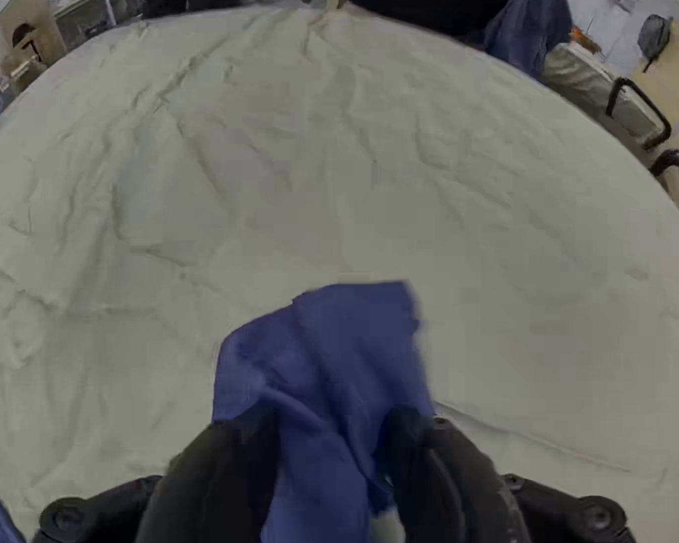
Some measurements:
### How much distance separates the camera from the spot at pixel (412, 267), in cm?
Around 15.0 centimeters.

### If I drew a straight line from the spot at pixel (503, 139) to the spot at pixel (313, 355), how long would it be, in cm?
That's roughly 25.2 centimeters.

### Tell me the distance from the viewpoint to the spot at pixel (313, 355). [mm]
Somewhere near 106 millimeters.

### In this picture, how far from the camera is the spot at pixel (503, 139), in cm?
Maybe 21.7 centimeters.

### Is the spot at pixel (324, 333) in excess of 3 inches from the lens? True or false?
True

